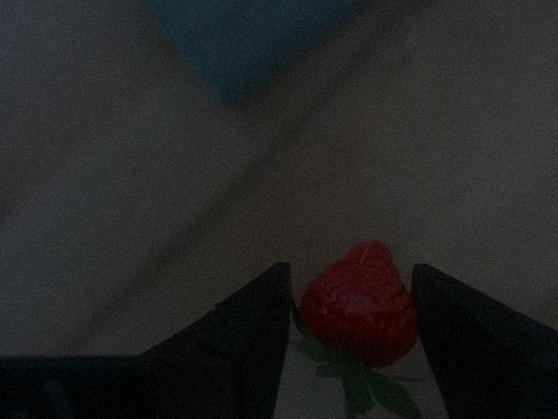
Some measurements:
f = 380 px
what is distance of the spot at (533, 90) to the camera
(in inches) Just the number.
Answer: 4.5
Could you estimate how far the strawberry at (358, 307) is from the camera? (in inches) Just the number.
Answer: 3.6
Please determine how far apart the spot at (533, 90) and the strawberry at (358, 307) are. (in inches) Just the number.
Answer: 3.7
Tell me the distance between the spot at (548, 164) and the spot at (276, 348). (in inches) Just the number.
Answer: 4.1
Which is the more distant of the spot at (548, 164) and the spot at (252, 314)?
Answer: spot at (548, 164)
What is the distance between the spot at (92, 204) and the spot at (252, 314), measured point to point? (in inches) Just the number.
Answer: 2.8
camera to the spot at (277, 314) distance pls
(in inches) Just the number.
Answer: 3.3
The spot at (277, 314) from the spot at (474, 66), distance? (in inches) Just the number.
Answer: 3.9
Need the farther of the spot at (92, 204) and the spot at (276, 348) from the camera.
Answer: spot at (92, 204)
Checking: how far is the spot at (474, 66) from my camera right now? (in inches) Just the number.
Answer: 4.5
